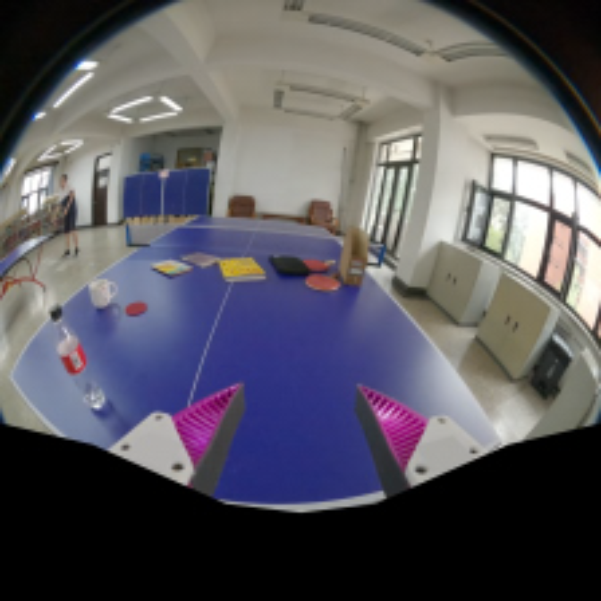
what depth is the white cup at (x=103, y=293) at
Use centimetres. 61.3 cm
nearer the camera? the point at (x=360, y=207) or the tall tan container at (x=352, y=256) The tall tan container at (x=352, y=256)
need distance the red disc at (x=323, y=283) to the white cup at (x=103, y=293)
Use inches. 37.6 in
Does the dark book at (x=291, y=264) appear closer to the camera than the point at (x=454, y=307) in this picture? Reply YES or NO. YES
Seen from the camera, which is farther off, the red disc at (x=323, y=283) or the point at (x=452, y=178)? The point at (x=452, y=178)
